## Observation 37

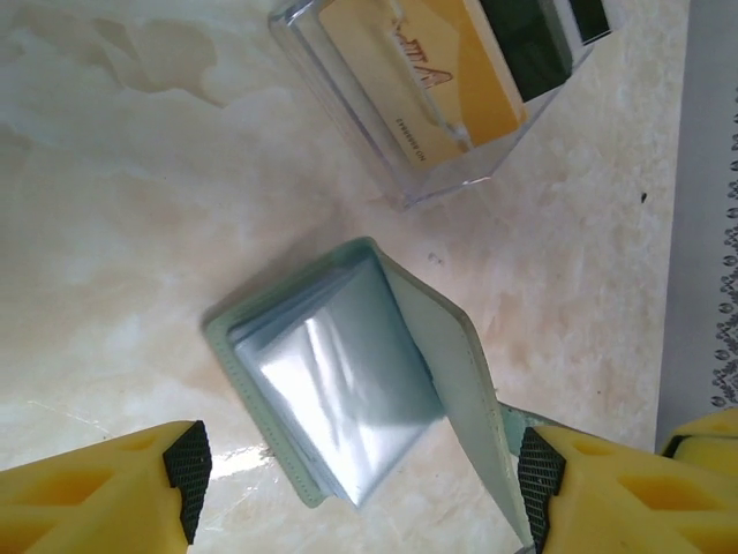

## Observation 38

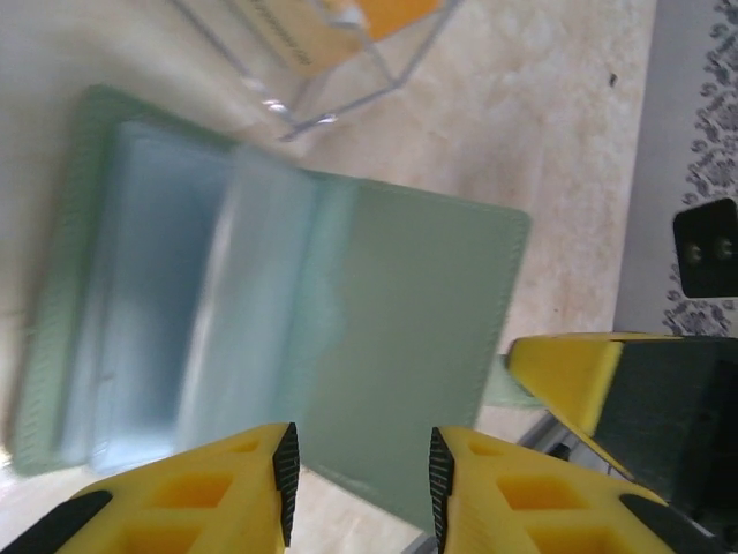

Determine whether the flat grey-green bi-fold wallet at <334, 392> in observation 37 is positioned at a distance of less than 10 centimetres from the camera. No
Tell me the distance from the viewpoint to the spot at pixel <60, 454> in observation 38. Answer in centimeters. I'd estimate 12.9 centimetres.
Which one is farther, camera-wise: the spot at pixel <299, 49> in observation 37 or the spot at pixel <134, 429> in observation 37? The spot at pixel <299, 49> in observation 37 is the farther one.
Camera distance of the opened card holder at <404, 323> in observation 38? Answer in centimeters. About 14.8 centimetres from the camera.
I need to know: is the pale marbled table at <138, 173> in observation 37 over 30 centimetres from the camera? No
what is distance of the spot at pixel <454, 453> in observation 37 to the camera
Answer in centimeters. The spot at pixel <454, 453> in observation 37 sits about 28.1 centimetres away.
